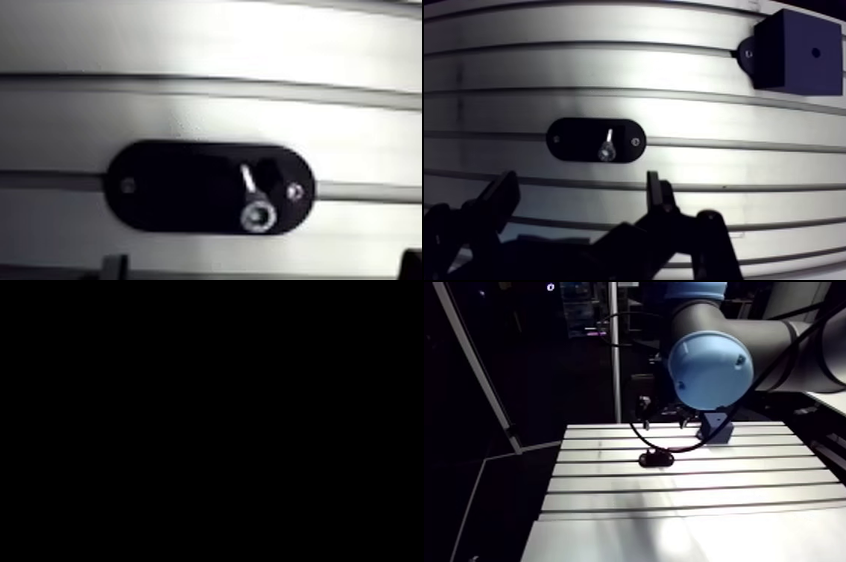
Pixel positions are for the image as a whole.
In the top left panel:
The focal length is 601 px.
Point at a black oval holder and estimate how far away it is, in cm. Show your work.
Location: (175, 187)
Endpoints: (101, 184), (316, 191)
Span in the image = sqrt((316 - 101)^2 + (191 - 184)^2) = 215 px
Physical span ≈ 10.6 cm
Depth = focal length * physical span / span in the image = 601 * 10.6 / 215 = 29.6 cm
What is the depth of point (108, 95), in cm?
29.4
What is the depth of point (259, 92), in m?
0.299
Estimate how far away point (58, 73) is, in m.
0.295
